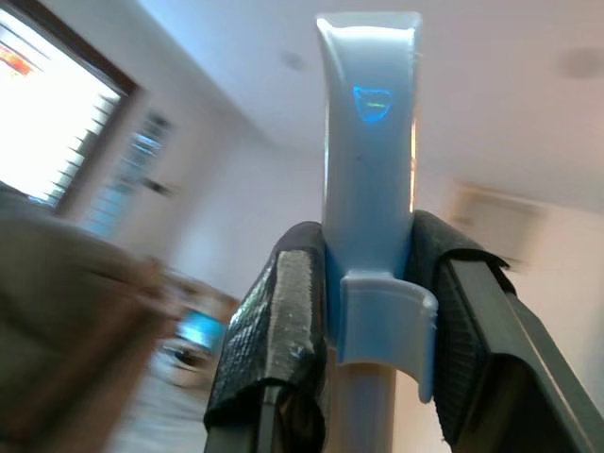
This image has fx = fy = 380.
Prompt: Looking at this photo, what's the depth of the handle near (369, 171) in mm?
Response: 86 mm

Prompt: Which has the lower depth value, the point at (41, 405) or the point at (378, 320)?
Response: the point at (378, 320)

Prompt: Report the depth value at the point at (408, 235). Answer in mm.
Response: 83 mm

